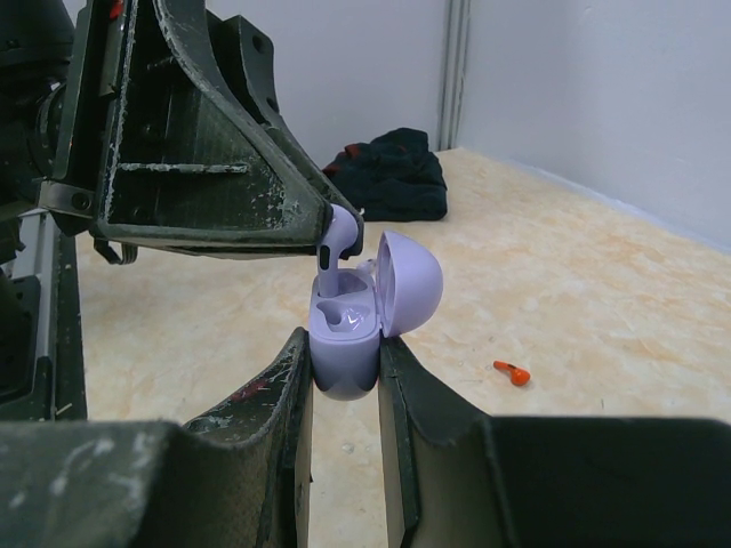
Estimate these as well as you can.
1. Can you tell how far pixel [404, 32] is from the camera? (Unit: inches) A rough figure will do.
That's 32 inches.
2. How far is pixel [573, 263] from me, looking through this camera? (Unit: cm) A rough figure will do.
54 centimetres or so.
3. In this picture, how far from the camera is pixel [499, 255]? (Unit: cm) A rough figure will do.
Maybe 55 centimetres.
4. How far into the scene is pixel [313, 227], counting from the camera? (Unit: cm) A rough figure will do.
13 centimetres or so.
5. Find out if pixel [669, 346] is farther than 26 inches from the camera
No.
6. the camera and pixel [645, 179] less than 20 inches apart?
No.
